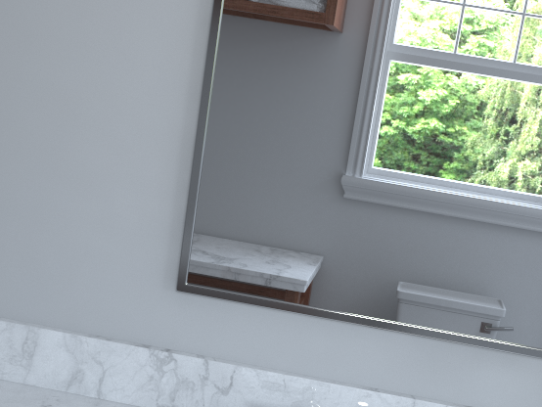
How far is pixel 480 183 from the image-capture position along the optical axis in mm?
1379

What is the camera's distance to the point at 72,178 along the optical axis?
1.52m

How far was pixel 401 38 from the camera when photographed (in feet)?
4.52

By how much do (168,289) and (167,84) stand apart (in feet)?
1.14

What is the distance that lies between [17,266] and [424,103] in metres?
0.76

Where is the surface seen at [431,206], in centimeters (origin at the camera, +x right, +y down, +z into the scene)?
(26, 1, 140)

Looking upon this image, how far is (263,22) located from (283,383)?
0.60 metres

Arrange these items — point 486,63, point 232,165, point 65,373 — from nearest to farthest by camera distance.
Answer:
point 486,63 < point 232,165 < point 65,373

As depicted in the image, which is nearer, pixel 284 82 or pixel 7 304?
pixel 284 82

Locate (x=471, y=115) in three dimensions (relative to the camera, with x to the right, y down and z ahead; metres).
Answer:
(0.32, -0.14, 1.37)

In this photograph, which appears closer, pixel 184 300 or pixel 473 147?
pixel 473 147

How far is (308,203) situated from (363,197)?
0.09 metres

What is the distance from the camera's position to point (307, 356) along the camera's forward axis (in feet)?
4.88

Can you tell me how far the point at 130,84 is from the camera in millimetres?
1488

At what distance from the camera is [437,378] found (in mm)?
1454

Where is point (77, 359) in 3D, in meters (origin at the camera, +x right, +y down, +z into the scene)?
(-0.34, 0.28, 1.54)

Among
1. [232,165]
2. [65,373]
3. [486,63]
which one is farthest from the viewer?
[65,373]

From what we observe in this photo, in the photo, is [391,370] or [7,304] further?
[7,304]

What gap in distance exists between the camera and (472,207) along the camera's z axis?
1386mm

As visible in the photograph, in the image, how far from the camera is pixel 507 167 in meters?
1.37

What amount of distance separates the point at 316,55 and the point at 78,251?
536 mm

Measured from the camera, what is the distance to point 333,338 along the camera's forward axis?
148cm

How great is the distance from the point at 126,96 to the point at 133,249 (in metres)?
0.26
